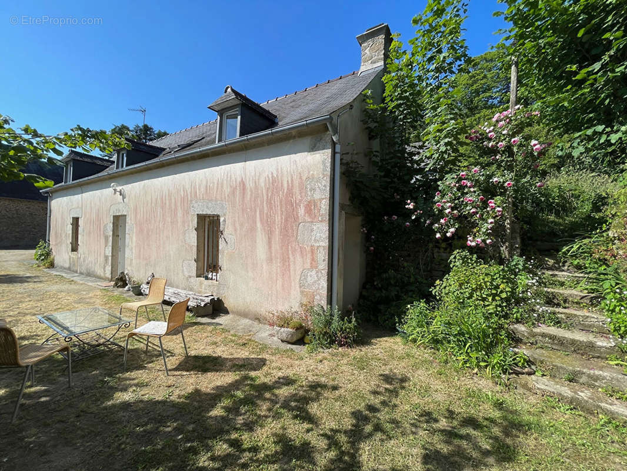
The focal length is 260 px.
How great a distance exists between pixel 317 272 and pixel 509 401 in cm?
277

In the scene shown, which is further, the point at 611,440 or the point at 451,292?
the point at 451,292

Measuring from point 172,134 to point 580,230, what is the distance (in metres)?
13.4

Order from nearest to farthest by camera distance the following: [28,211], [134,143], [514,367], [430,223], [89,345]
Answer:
1. [514,367]
2. [89,345]
3. [430,223]
4. [134,143]
5. [28,211]

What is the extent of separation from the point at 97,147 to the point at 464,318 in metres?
5.04

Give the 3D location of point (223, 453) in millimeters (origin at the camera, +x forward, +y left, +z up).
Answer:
(2062, 713, -1716)

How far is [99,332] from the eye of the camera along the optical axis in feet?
14.8

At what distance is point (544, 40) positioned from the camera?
4.08 metres

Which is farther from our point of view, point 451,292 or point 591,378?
point 451,292

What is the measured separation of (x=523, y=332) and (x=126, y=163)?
10.7m

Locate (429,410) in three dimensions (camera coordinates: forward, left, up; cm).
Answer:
(261, -115, -174)

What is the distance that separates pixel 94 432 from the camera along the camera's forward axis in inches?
89.0

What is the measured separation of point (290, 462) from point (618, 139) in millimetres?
5773

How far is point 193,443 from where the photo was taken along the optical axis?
2158 mm

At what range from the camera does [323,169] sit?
14.2 ft

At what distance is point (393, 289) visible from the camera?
5086 mm

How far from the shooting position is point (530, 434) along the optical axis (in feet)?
7.53

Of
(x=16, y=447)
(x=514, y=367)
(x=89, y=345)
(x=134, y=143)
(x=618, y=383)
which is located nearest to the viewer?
(x=16, y=447)

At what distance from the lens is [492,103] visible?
15188mm

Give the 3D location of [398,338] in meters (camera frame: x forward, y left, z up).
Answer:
(4.33, -1.41, -1.71)

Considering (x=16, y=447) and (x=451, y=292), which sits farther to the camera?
(x=451, y=292)

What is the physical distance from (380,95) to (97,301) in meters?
8.51

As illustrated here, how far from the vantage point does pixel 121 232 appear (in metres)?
8.74
